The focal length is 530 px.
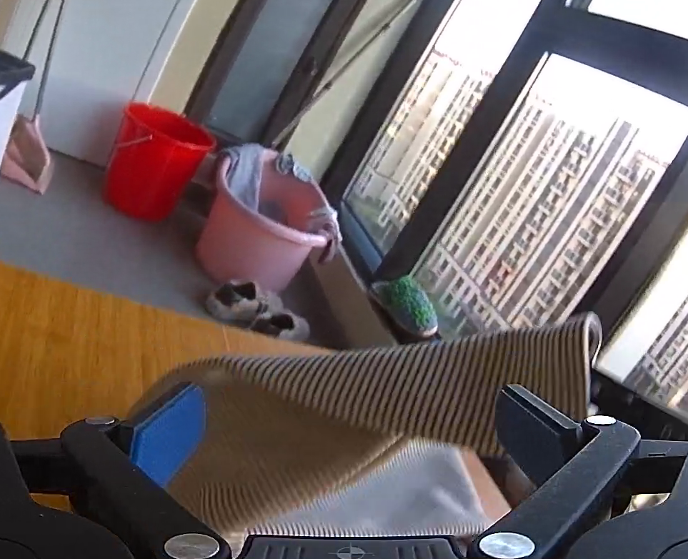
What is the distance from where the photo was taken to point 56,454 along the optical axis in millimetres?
84

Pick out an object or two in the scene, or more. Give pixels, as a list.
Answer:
- striped knit garment (383, 384)

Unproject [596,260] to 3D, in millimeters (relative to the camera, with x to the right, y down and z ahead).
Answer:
(559, -39, 1093)

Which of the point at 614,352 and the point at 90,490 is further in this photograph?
the point at 614,352

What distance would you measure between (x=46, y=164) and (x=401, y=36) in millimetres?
1429

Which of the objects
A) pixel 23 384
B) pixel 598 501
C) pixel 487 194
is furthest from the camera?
pixel 487 194

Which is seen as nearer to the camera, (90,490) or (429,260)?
(90,490)

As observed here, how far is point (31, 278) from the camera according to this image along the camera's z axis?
16.65 inches

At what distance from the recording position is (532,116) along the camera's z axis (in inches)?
54.88

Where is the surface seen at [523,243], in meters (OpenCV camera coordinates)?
(0.456, -0.090, 1.307)

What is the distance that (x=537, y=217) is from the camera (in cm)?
128.9

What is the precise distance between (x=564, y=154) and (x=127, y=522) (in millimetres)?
1380

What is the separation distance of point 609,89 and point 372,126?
108.2cm

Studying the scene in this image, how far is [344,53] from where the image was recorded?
1.967 meters

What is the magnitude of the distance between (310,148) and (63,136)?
993 mm

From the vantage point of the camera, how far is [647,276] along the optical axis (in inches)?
36.97

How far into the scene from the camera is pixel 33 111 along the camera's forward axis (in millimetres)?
1517

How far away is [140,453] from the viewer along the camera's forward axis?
4.23 inches
